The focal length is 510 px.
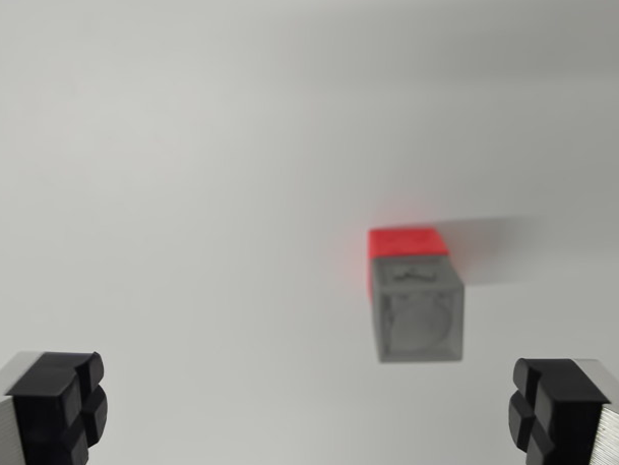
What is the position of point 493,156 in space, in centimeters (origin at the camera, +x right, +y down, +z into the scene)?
(14.1, -5.8, 39.4)

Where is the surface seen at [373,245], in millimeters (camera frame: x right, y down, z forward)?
(49, 10, 389)

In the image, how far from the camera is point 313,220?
1.364 ft

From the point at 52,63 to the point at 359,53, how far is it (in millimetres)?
225

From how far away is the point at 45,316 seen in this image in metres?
0.452

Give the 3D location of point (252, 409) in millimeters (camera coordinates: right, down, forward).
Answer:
(-52, 162, 475)

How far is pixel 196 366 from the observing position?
1.518 ft

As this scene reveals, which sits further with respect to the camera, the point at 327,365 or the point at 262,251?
the point at 327,365

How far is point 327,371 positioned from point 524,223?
21.0cm

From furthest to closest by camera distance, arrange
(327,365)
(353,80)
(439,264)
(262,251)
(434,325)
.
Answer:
1. (327,365)
2. (262,251)
3. (353,80)
4. (439,264)
5. (434,325)

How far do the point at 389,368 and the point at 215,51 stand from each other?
0.981 feet

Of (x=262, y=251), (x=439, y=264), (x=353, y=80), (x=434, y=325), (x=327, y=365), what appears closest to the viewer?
(x=434, y=325)

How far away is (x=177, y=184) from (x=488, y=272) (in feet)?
0.861

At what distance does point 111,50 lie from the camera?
380 millimetres

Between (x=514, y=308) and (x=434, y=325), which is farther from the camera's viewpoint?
(x=514, y=308)

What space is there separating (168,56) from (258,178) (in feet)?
0.360

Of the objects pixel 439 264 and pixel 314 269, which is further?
pixel 314 269

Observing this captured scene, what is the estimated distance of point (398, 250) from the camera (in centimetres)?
37.7

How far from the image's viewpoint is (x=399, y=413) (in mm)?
470

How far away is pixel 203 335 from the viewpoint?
452 millimetres

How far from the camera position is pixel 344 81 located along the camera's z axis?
1.249ft

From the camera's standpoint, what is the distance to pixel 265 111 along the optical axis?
39.0 cm

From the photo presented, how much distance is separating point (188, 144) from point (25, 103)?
12.4cm
